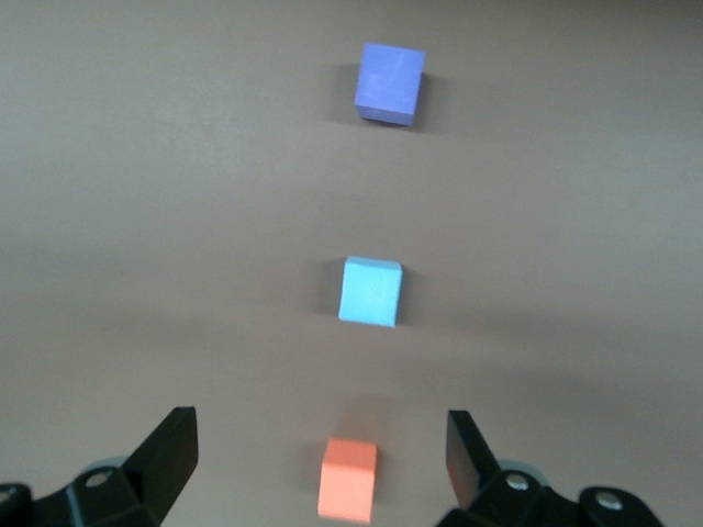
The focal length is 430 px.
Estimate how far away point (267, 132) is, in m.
0.489
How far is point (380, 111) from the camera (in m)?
0.432
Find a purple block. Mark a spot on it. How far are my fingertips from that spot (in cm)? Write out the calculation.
Where the fingertips would meet: pixel (326, 419), depth ~ 16.4 cm
Purple block: pixel (390, 83), depth ~ 41.6 cm
Ahead = object depth - fingertip depth = 41.6 - 16.4 = 25.2 cm
Right of the fingertips ~ 4.6 cm
Down from the fingertips ~ -23.8 cm
Straight-line distance = sqrt(ahead**2 + right**2 + down**2) = sqrt(25.2**2 + 4.6**2 + (-23.8)**2) = 35.0 cm
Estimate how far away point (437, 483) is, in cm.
53.2
